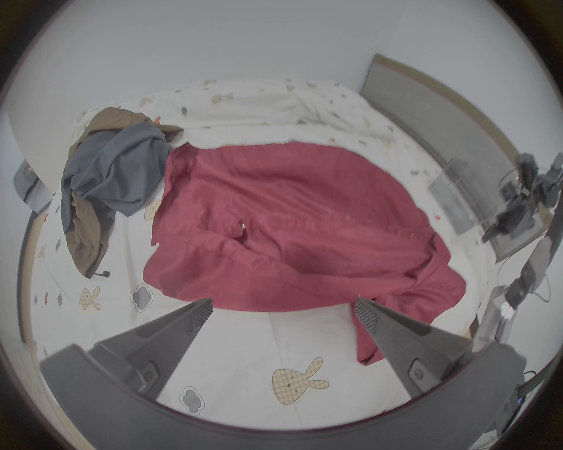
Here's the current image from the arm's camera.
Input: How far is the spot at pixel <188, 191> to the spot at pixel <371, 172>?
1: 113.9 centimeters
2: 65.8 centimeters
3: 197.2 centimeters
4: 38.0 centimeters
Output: 4
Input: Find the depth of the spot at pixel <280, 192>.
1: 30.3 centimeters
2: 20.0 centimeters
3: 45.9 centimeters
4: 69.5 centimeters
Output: 1
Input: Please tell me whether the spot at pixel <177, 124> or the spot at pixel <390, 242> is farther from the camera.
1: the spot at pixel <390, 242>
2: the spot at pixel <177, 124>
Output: 2
